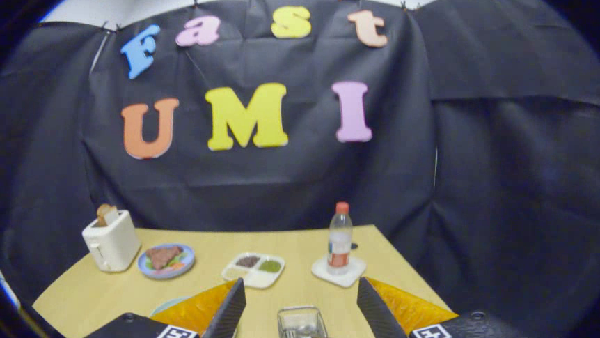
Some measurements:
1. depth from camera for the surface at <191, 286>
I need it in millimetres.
465 millimetres.
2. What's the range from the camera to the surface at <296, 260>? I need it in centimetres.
61.2 centimetres.
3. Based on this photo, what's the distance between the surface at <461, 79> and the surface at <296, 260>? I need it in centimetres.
104.8 centimetres.
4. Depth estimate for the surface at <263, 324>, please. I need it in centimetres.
34.3 centimetres.
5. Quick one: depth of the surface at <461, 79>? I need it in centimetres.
70.2 centimetres.
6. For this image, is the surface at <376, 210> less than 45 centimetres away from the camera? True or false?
False.
